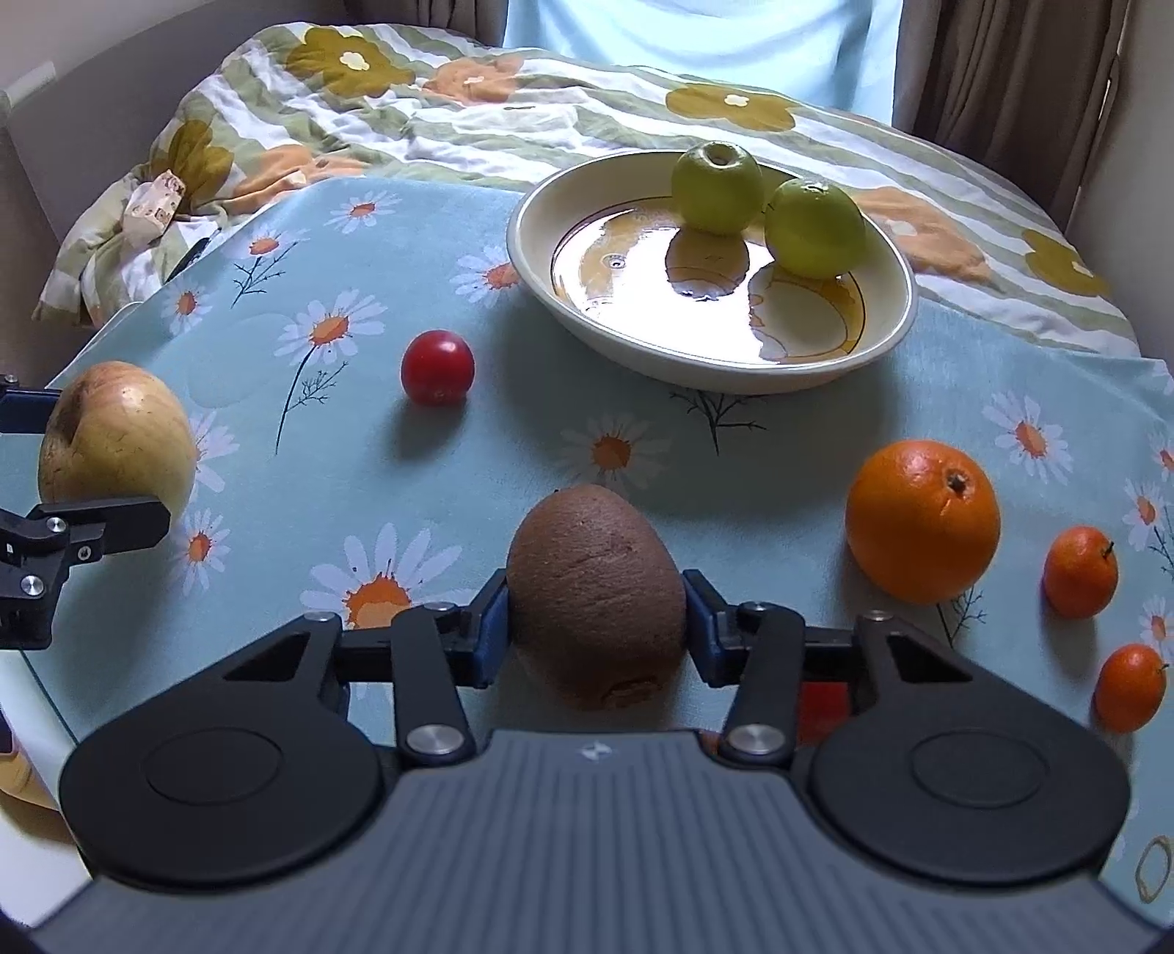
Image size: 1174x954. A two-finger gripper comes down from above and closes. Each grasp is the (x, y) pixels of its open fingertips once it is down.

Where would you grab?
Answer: [[381, 401], [500, 365]]

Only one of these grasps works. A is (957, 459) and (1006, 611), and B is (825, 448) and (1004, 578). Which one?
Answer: B

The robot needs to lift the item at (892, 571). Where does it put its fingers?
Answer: [[834, 458], [980, 616]]

